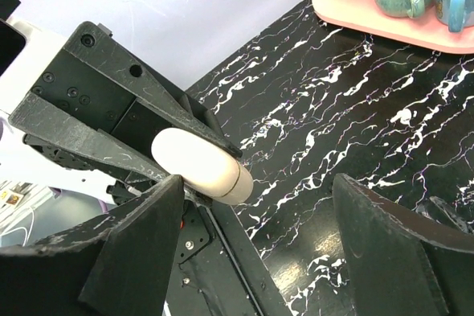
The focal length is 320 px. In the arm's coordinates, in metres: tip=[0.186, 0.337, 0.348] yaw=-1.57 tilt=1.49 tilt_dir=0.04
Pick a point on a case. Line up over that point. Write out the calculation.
Case: pixel (200, 166)
Spot straight below the gripper: (359, 289)
Error right in the picture ~ -0.023 m
Error up in the picture ~ 0.006 m
Picture right, in the arm's axes = (cos(yaw), sin(yaw)) = (cos(-1.57), sin(-1.57)) = (0.001, -1.000)
Picture up, in the arm's axes = (-sin(yaw), cos(yaw)) = (1.000, 0.001)
Move = error right * picture right + error up * picture up = -0.023 * (0.001, -1.000) + 0.006 * (1.000, 0.001) = (0.006, 0.023) m
Goal = tip + move = (0.186, 0.337) + (0.006, 0.023) = (0.192, 0.360) m
Length of the move = sqrt(0.006**2 + 0.023**2) = 0.024 m
Lined up to begin with (within 0.02 m)? 0.024 >= 0.02, so no
